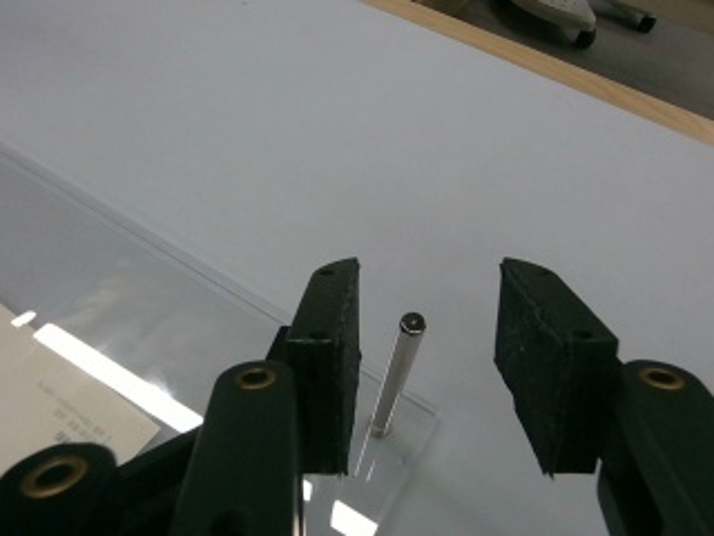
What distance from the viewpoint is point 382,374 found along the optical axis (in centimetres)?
17.1

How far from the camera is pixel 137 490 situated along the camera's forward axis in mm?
65

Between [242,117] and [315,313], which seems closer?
[315,313]

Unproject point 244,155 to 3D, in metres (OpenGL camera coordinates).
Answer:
(-0.053, 0.054, -0.235)

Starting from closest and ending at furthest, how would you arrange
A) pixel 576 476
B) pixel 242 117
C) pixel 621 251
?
1. pixel 576 476
2. pixel 621 251
3. pixel 242 117

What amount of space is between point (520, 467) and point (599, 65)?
1.67 metres

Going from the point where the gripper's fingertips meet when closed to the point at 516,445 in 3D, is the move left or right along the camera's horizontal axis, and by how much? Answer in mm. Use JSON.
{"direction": "right", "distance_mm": 37}

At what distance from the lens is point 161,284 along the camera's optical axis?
0.613ft

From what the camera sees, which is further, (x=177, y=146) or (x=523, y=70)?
(x=523, y=70)

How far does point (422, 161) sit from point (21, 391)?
186 millimetres

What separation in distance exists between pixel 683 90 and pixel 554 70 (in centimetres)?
148.0

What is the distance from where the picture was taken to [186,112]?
25.0cm

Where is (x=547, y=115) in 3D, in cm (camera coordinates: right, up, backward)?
(11.2, 8.9, -27.6)

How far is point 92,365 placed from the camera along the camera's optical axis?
6.52 inches

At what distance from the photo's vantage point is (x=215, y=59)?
11.05 inches

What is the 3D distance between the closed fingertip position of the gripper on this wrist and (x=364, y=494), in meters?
0.07

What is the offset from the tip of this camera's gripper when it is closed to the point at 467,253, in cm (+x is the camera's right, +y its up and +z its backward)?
(3.2, 1.3, -9.7)

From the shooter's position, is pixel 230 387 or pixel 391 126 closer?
pixel 230 387

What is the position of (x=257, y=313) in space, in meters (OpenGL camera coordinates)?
(-0.036, -0.017, -0.182)

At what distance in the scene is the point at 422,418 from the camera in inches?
6.38

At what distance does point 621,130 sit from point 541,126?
0.164 feet

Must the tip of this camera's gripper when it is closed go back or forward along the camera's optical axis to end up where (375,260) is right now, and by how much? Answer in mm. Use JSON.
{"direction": "forward", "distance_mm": 91}

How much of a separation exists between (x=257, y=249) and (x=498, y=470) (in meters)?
0.12

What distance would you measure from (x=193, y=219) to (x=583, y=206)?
182 mm

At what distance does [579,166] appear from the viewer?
0.25 m

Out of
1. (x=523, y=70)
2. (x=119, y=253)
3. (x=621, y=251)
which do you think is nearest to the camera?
(x=119, y=253)

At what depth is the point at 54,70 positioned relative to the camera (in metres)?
0.26
